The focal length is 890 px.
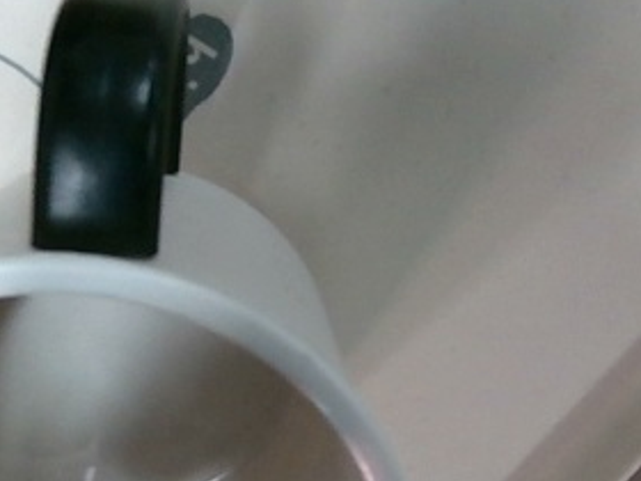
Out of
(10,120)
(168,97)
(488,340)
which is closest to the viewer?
(168,97)

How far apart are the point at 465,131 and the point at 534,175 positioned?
1.9 cm

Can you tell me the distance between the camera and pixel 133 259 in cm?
11.3

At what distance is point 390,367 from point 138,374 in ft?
0.187

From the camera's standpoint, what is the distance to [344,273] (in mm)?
201

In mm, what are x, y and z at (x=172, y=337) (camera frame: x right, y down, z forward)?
(-32, 21, 200)

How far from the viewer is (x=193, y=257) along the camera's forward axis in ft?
0.418

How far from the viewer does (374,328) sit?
20.5 centimetres

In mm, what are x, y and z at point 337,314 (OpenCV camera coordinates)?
(4, 17, 203)

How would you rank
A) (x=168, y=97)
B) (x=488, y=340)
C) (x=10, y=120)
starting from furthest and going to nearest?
(x=488, y=340) > (x=10, y=120) > (x=168, y=97)

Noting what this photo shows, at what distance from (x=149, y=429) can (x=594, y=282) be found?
0.356ft

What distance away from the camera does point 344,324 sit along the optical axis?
20.4 centimetres

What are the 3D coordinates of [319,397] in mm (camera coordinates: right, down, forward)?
(0, 20, 114)

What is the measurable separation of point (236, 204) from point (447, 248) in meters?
0.049

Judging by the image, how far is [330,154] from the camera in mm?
194

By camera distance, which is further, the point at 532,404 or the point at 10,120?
the point at 532,404

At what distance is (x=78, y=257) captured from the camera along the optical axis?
10.8 centimetres

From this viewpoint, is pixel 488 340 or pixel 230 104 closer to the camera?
pixel 230 104

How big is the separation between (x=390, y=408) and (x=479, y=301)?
0.033m

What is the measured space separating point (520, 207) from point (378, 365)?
0.162 feet

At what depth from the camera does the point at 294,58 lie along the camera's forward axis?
18.7 centimetres

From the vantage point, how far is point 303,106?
0.624 ft
